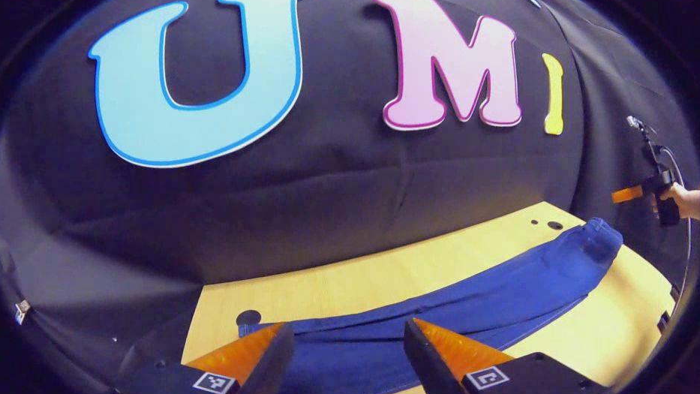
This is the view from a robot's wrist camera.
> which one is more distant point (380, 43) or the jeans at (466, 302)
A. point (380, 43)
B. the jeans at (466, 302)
B
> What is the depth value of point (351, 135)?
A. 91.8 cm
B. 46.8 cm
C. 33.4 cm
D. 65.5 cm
C
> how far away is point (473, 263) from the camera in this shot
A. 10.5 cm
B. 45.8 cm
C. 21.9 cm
B
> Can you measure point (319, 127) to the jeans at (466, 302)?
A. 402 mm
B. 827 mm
A
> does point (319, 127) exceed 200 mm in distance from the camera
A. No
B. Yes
B
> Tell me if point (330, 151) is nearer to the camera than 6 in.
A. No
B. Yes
A
